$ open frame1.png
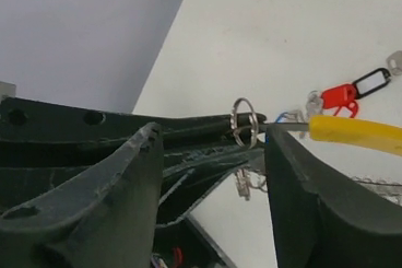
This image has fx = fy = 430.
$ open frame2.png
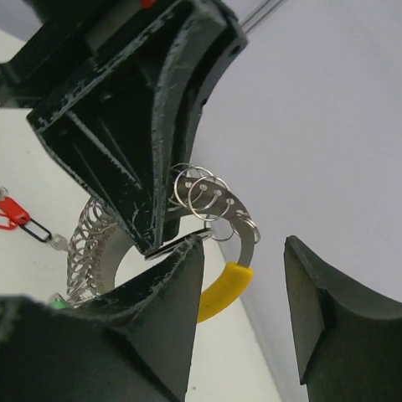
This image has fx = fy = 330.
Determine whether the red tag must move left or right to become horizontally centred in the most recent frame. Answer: right
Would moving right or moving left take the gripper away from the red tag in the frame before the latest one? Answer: left
